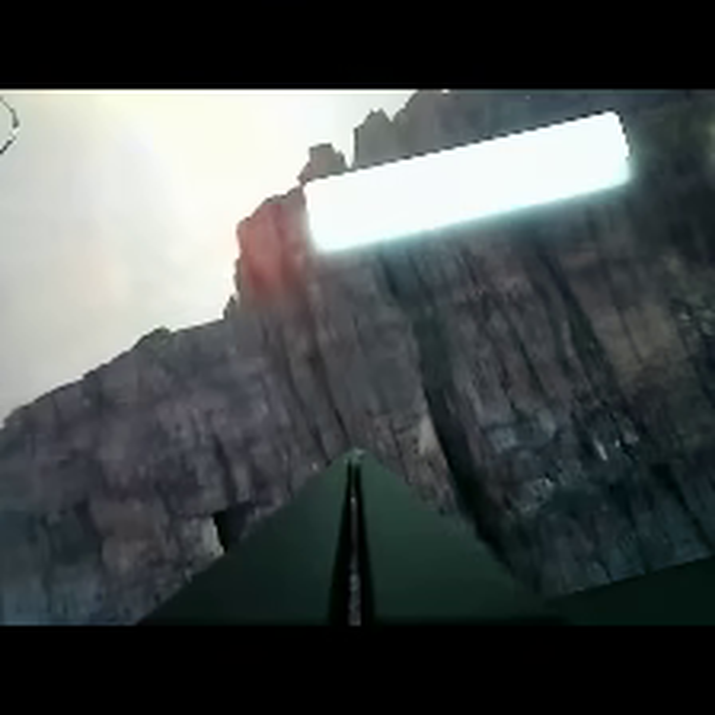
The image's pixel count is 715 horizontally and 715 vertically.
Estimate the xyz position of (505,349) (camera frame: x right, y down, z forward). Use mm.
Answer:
(108, -12, 479)

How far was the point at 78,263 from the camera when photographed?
1.661 ft

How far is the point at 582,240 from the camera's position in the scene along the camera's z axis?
0.494 m

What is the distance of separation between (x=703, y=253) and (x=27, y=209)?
1.464 feet

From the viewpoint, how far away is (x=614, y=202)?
500mm

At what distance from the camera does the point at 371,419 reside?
468mm

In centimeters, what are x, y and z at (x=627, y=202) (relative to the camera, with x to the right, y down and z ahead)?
(19.2, -10.9, 50.0)

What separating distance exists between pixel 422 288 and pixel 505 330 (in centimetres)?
5.8

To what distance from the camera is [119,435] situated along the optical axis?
18.44 inches

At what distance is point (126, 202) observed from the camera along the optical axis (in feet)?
1.689

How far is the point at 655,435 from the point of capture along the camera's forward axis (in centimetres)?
47.1

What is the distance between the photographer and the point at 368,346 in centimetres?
47.9

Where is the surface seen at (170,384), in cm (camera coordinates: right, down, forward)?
(-10.1, 0.9, 47.4)

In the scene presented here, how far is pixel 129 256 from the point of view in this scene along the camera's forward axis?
507mm

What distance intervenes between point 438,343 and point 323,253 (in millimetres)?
93

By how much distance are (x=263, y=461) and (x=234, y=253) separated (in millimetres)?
142

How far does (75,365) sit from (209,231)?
124mm

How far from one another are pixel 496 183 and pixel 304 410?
0.640ft
